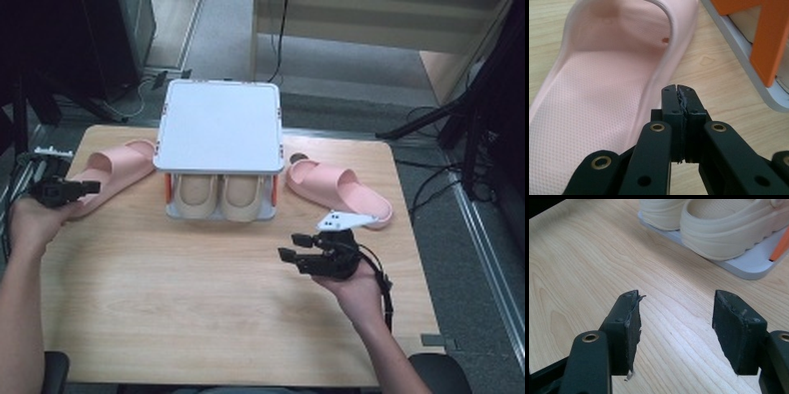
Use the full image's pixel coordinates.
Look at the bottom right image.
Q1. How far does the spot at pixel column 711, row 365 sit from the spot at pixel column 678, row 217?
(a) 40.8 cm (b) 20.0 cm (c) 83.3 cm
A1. b

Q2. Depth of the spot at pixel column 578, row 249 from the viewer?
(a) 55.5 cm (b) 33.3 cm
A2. b

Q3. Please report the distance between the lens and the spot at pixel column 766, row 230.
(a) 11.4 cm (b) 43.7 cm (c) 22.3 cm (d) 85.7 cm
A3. c

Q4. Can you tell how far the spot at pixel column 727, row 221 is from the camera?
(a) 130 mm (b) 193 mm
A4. b

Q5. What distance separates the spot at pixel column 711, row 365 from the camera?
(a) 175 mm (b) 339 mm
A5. a

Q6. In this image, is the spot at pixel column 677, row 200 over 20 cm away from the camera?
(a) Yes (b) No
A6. a

